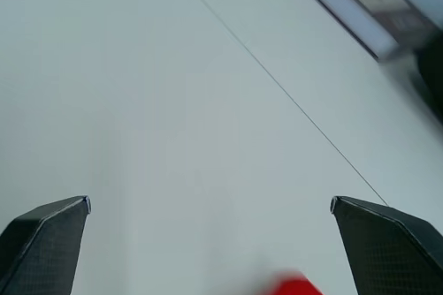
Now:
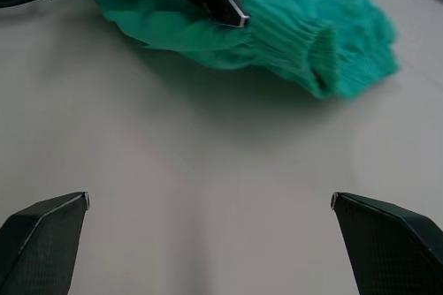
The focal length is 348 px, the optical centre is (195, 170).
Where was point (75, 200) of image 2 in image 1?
on the gripper
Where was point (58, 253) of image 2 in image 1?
on the gripper
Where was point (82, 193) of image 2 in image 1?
on the gripper
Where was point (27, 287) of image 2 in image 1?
on the gripper
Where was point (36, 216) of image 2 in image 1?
on the gripper
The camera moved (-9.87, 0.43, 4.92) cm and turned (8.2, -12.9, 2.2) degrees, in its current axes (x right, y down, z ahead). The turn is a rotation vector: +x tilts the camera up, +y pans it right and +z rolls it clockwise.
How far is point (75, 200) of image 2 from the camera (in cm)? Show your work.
In image 1: it moves with the camera, so can't triangulate
Estimated depth: about 9.3 cm
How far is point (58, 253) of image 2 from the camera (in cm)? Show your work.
In image 1: it moves with the camera, so can't triangulate
Estimated depth: about 7.9 cm
